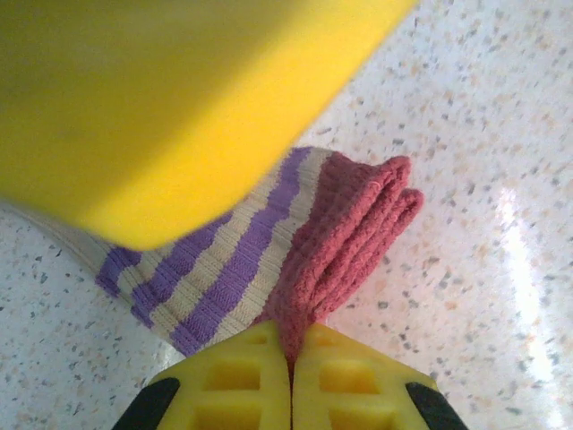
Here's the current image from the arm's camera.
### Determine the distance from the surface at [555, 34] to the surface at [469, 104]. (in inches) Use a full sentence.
The direct distance between the surface at [555, 34] and the surface at [469, 104] works out to 1.8 inches.

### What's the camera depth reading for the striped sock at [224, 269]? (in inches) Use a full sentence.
The z-distance from the camera to the striped sock at [224, 269] is 4.7 inches.

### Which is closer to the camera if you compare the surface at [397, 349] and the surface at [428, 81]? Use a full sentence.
Measured from the camera, the closer of the surface at [397, 349] and the surface at [428, 81] is the surface at [397, 349].

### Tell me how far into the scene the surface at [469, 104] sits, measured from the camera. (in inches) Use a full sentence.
In camera coordinates, the surface at [469, 104] has a depth of 5.3 inches.

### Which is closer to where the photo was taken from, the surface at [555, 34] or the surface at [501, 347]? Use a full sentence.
In this photo, of the surface at [555, 34] and the surface at [501, 347], the one closer to the camera is the surface at [501, 347].

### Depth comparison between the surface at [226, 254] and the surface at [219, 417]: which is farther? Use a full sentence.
Of the surface at [226, 254] and the surface at [219, 417], the more distant from the viewpoint is the surface at [226, 254].

